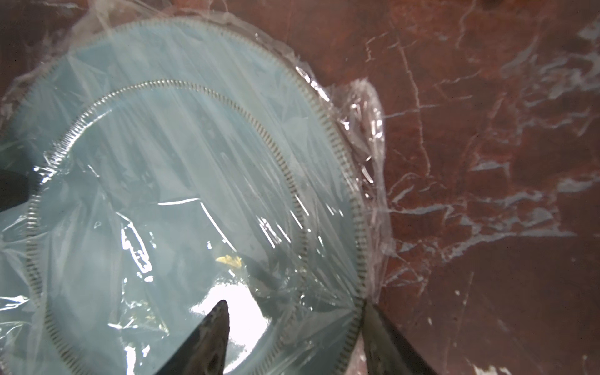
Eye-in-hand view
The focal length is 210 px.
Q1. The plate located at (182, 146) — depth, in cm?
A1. 11.7

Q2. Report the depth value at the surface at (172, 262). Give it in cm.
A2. 11.9

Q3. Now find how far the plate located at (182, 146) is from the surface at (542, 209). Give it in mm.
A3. 182

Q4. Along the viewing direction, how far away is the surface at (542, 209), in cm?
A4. 9.8

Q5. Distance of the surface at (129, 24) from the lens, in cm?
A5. 13.4

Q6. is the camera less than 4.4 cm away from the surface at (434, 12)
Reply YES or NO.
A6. NO

